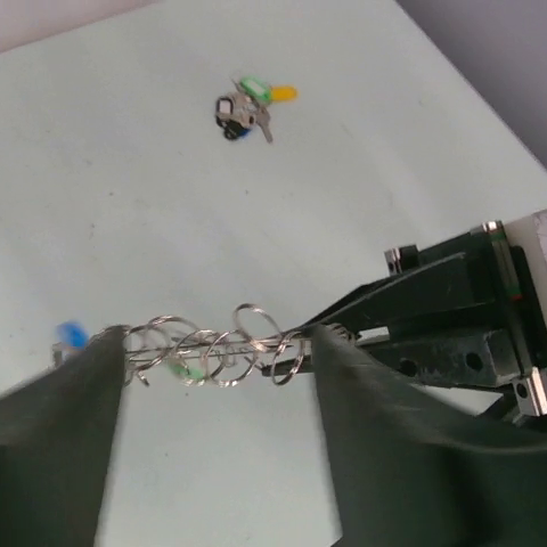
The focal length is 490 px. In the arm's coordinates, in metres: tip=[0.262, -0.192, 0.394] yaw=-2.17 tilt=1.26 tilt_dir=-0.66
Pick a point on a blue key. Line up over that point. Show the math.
Blue key: pixel (71, 335)
Where the gripper would land: (158, 434)
Gap right in the image ≈ -0.098 m
Gap up in the image ≈ 0.099 m
Image right, in the arm's axes = (cos(yaw), sin(yaw)) = (cos(-2.17), sin(-2.17)) = (-0.564, -0.826)
Image up, in the arm's axes = (-sin(yaw), cos(yaw)) = (0.826, -0.564)
Move = gap right × image right + gap up × image up = -0.098 × (-0.564, -0.826) + 0.099 × (0.826, -0.564) = (0.137, 0.025) m
New position = tip + move = (0.262, -0.192) + (0.137, 0.025) = (0.399, -0.167) m
Length of the move = √(0.137² + 0.025²) = 0.139 m
Lined up before the move (within 0.02 m)? 0.139 ≥ 0.02, so no
